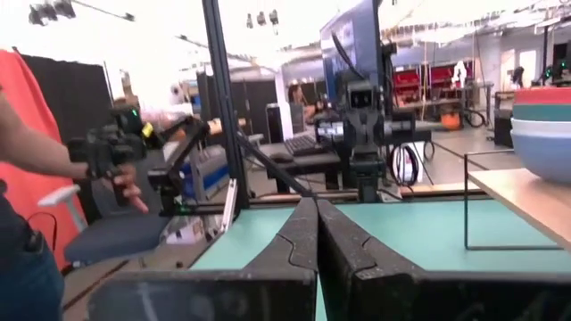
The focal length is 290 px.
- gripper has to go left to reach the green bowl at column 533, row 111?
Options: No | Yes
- No
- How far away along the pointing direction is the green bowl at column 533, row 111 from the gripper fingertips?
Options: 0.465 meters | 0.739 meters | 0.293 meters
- 0.293 meters
